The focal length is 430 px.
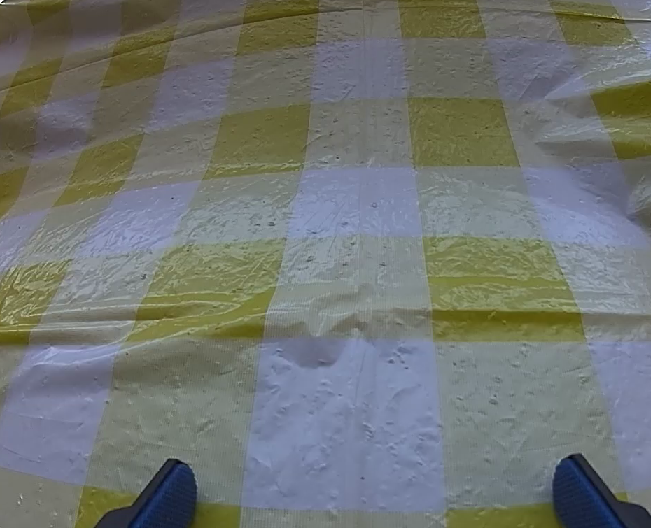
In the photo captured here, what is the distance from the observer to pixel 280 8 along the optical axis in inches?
11.31

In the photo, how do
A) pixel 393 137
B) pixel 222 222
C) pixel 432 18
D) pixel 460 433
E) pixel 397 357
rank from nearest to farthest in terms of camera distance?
pixel 460 433, pixel 397 357, pixel 222 222, pixel 393 137, pixel 432 18

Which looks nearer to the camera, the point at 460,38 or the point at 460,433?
the point at 460,433

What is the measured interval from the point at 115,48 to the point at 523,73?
1.022 feet

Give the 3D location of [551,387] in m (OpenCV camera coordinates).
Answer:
(0.071, 0.037, 0.120)

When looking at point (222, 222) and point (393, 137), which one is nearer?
point (222, 222)

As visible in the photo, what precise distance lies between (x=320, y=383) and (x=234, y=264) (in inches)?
2.71

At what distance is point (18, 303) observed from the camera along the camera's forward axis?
0.593 feet

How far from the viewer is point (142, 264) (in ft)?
0.607

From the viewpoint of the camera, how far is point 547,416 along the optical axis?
11.3cm

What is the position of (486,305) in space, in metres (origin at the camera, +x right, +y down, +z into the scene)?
(0.057, 0.014, 0.146)

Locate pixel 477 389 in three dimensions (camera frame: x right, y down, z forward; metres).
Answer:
(0.046, 0.038, 0.123)

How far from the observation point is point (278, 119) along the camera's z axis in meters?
0.250

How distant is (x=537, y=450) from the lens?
10.6cm

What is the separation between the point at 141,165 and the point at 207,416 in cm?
18.6

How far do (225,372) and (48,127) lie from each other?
11.35 inches

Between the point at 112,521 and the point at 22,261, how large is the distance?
0.643 feet

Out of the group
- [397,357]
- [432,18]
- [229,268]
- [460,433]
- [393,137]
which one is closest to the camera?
[460,433]

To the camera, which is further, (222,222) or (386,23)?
(386,23)

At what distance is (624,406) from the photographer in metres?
0.110

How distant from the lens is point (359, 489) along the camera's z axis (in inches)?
4.11

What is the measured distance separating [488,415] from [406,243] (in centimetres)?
8.0

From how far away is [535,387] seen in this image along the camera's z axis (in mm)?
121
